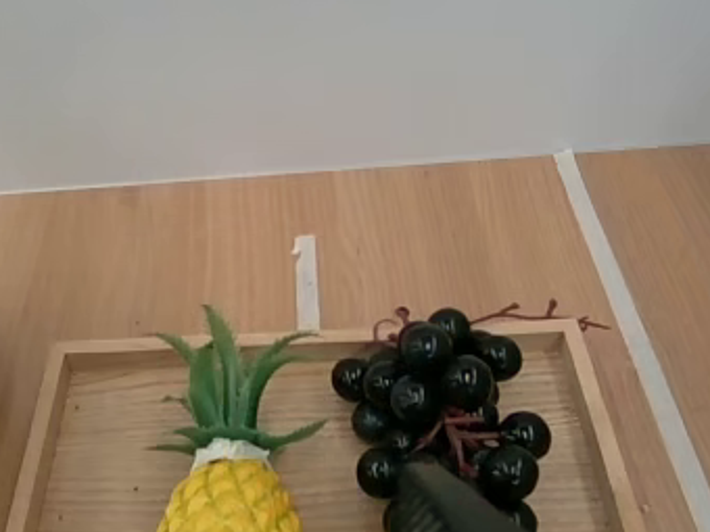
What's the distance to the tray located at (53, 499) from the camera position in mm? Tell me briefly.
The tray located at (53, 499) has a depth from the camera of 352 mm.
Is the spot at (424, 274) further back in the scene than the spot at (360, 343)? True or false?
True
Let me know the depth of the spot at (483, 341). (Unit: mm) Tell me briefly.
The spot at (483, 341) lies at roughly 362 mm from the camera.
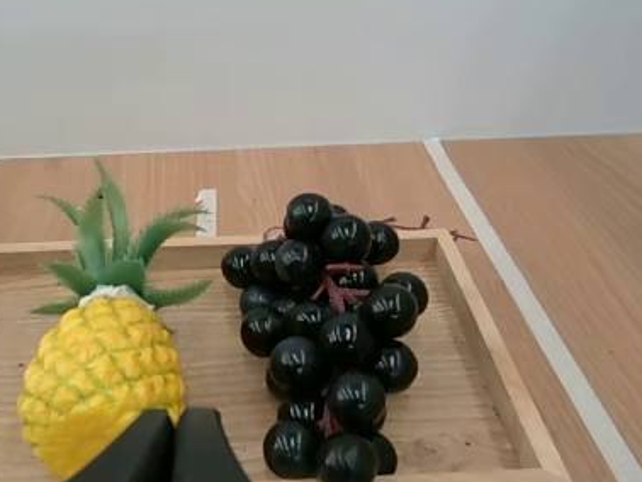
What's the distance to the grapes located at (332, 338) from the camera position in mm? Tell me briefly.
The grapes located at (332, 338) has a depth from the camera of 244 mm.
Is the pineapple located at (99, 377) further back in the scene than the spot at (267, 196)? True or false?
False
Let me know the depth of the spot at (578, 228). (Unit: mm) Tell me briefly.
The spot at (578, 228) lies at roughly 403 mm from the camera.
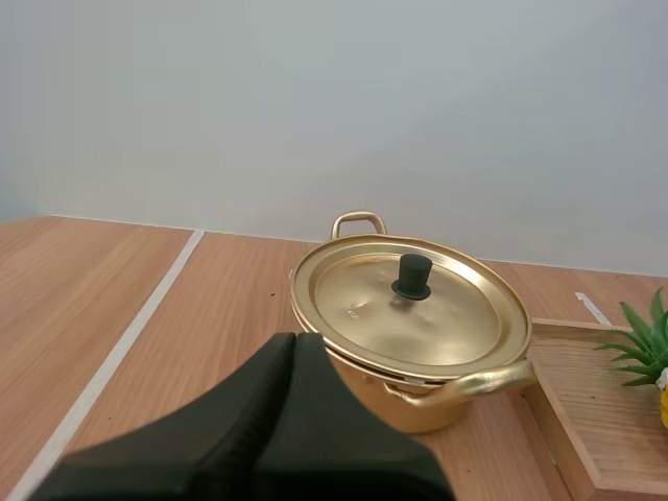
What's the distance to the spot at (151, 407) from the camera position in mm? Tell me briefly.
The spot at (151, 407) has a depth from the camera of 269 mm.
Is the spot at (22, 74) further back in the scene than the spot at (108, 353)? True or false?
True
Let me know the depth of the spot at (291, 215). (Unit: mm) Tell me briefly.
The spot at (291, 215) lies at roughly 481 mm from the camera.
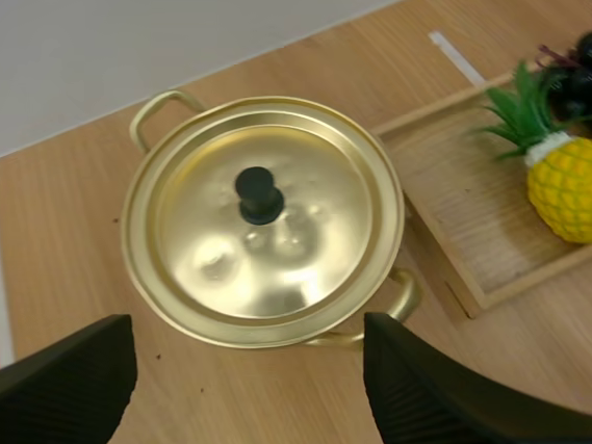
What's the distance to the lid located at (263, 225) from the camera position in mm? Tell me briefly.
The lid located at (263, 225) has a depth from the camera of 235 mm.
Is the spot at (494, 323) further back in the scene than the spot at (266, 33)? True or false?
False
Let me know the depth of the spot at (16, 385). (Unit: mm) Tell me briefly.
The spot at (16, 385) lies at roughly 70 mm from the camera.
